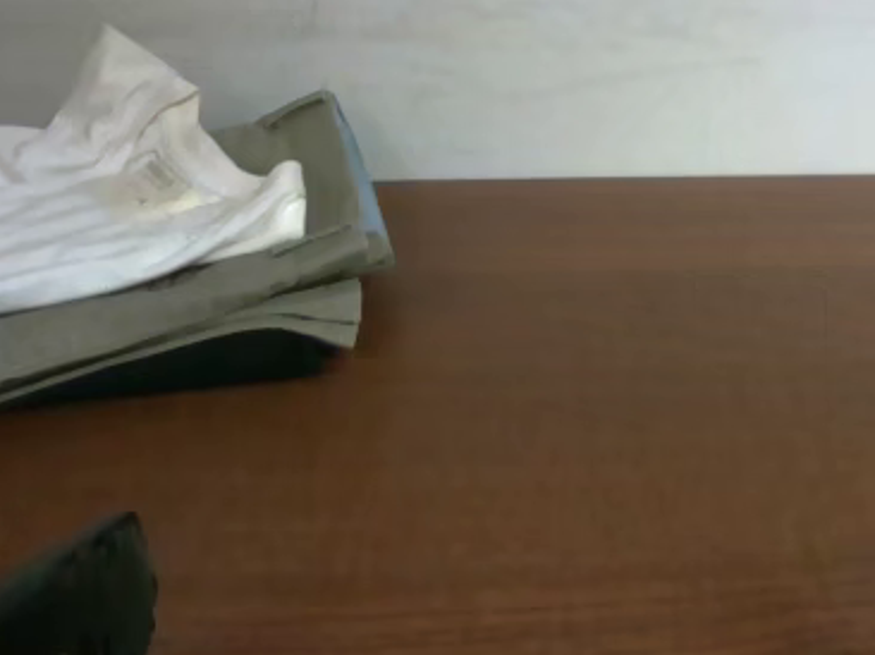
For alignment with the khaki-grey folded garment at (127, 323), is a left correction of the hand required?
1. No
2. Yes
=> 2
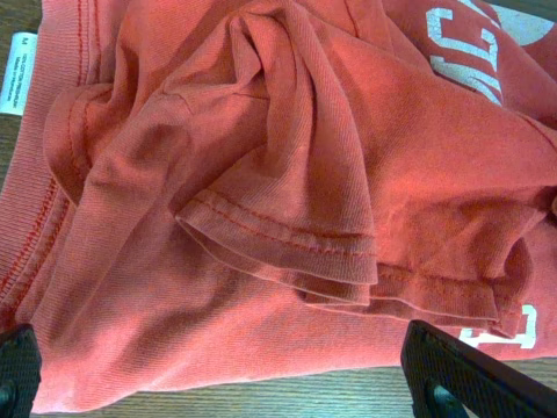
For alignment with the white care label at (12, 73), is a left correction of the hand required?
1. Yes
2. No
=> 1
